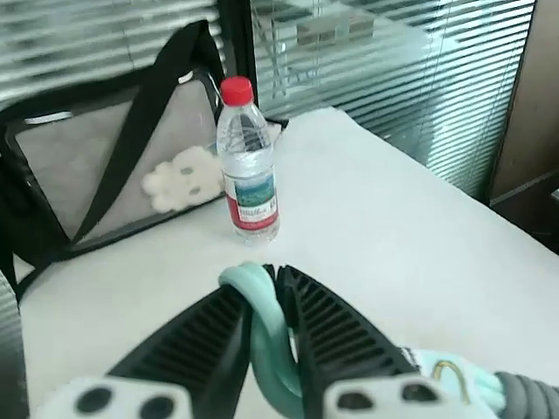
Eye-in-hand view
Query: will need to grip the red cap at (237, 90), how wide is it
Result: 3.2 cm.
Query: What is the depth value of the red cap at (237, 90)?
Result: 38.7 cm.
